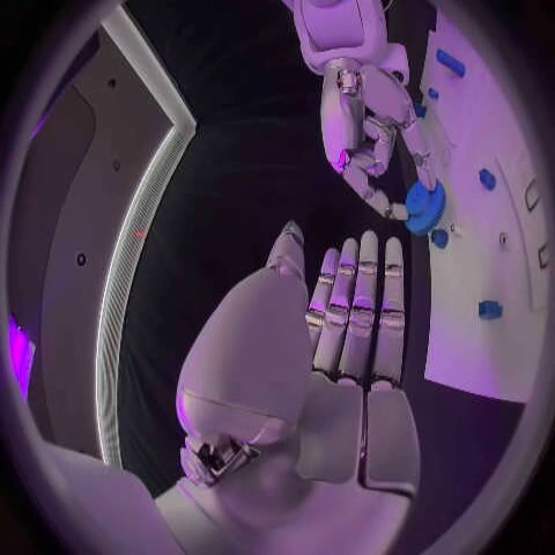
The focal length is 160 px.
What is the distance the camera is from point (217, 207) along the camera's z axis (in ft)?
2.138

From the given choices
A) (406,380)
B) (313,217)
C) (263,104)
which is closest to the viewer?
(406,380)

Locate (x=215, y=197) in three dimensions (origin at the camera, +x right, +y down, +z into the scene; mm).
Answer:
(-304, -305, 670)

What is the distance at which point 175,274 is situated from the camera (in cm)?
63.0

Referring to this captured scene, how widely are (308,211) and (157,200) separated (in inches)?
36.64

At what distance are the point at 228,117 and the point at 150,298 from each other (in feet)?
3.387

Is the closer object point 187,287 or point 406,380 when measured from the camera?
point 406,380

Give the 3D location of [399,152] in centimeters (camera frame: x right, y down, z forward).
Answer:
(30.0, -25.6, 28.0)

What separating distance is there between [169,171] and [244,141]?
543 millimetres

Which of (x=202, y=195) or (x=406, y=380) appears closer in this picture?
(x=406, y=380)

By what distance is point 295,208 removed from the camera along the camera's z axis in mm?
572

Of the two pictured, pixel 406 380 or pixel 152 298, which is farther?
pixel 152 298

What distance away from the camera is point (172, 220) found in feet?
2.334

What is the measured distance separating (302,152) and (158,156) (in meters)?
0.919

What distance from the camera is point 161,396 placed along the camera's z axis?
53.0cm

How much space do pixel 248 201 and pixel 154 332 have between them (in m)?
0.655

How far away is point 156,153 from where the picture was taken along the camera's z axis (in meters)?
0.716

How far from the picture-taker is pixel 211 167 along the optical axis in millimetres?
732

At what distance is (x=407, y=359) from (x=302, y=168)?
2.100 feet

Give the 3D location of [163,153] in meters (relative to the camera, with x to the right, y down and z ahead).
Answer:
(-0.775, -0.667, 0.748)

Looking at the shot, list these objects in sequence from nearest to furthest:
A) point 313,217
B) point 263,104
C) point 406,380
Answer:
1. point 406,380
2. point 313,217
3. point 263,104

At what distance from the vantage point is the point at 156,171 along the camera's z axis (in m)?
0.742

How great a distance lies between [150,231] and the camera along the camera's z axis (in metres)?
0.750
